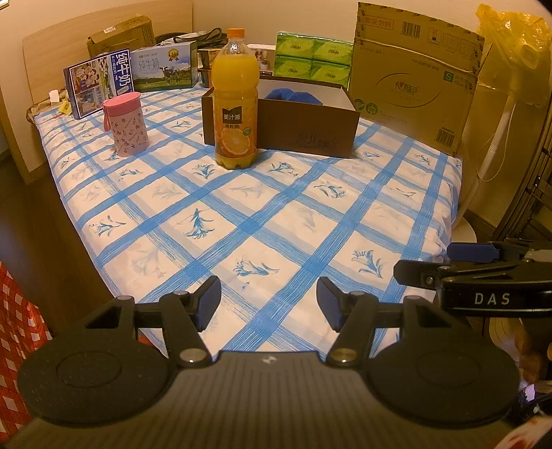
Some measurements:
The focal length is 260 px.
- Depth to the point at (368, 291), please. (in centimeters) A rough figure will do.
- About 30 cm
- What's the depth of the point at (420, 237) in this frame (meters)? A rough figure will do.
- About 0.38 m
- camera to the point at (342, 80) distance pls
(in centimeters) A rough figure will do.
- About 75 cm
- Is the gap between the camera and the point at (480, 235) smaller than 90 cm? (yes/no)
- No
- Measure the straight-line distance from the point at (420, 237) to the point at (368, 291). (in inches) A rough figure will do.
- About 6 in
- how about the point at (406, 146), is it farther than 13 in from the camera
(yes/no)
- Yes
